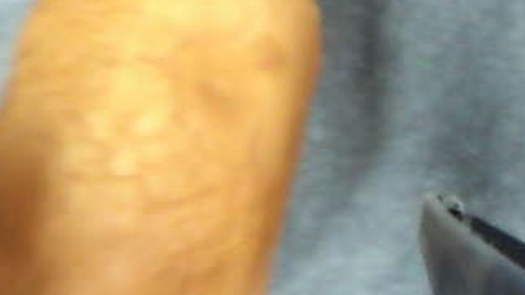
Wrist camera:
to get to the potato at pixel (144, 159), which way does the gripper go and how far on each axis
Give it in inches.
0.2in left, 0.8in up, 0.7in back
